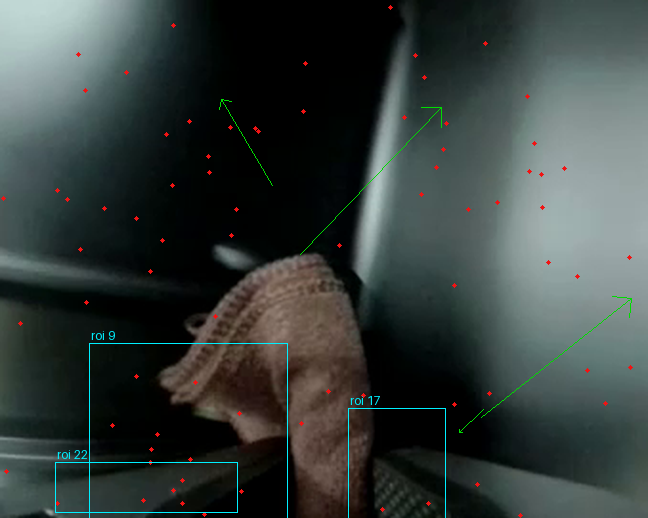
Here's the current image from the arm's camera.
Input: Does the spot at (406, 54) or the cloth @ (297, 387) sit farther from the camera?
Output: spot at (406, 54)
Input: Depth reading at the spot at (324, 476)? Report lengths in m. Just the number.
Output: 0.080
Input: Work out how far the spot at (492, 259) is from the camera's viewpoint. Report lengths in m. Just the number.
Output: 0.111
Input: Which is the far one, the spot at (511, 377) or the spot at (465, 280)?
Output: spot at (465, 280)
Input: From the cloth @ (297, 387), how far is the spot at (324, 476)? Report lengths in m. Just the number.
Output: 0.032
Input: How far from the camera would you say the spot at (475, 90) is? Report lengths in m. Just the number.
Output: 0.131
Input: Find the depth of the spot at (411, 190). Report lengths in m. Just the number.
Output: 0.152
